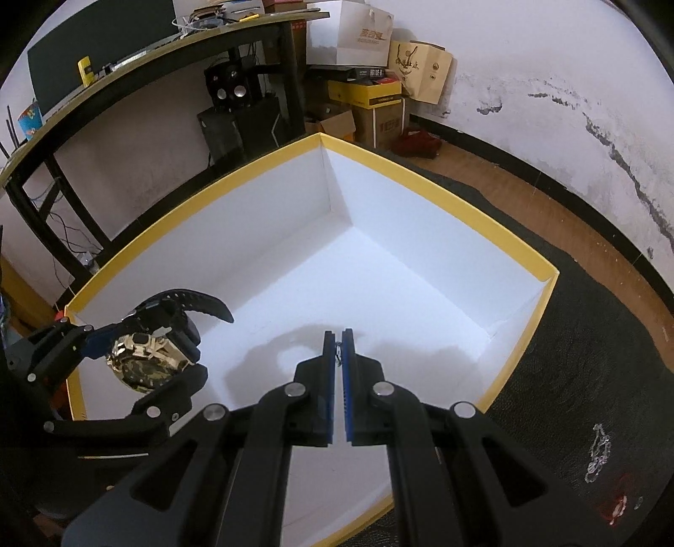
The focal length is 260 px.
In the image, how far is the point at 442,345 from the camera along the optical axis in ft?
0.673

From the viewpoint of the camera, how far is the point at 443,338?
0.686 ft

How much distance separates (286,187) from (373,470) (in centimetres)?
26.2

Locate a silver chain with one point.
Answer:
(599,452)

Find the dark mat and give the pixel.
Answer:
[590, 337]

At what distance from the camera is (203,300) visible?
15.0 centimetres

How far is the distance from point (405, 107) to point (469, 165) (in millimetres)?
460

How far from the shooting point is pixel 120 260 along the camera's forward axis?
0.156 meters

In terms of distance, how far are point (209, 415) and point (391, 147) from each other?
55.07 inches

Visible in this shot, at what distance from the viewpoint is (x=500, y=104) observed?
906 millimetres

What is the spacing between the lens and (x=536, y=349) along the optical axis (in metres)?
0.193

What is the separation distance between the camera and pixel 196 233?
0.201m

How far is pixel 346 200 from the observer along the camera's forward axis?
0.268m

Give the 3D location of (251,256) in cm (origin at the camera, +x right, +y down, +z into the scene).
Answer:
(-9.5, -2.0, 26.6)

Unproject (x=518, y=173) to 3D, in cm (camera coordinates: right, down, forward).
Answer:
(98.6, -56.2, 108.7)

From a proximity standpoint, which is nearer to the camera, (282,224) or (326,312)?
(326,312)

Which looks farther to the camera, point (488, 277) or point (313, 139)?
point (313, 139)

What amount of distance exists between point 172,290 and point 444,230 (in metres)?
0.197

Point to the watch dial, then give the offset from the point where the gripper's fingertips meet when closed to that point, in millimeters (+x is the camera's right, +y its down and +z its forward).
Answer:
[145, 366], offset (-106, 13, -26)

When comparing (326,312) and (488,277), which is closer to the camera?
(488,277)
